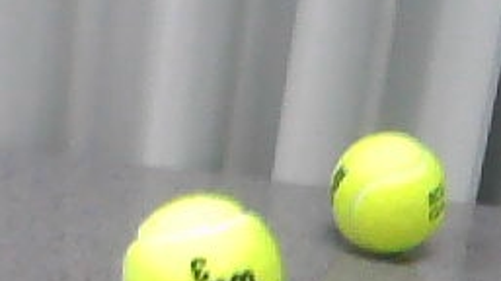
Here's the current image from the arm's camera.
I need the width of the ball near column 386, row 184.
Roughly 6.2 centimeters.
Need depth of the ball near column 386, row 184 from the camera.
Roughly 51.9 centimeters.
